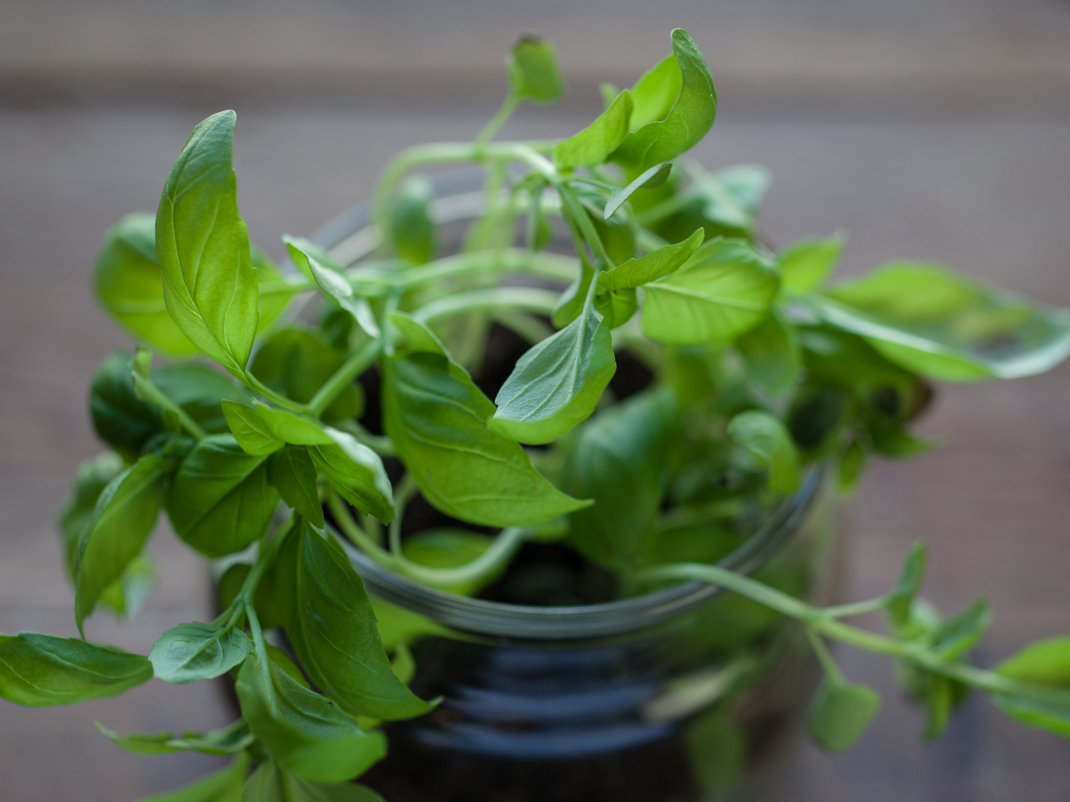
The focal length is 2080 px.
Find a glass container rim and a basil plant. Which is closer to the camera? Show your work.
Glass container rim: pixel (527, 617), depth ≈ 31.9 cm
Basil plant: pixel (495, 469), depth ≈ 28.1 cm
Comparison: 28.1 < 31.9
Closer to the camera: basil plant
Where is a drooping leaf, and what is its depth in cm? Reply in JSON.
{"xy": [951, 321], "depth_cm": 35.9}
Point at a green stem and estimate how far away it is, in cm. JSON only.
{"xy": [828, 623], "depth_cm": 33.2}
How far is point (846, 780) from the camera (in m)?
0.431
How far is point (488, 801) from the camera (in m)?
0.358
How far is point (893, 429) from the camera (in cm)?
33.9
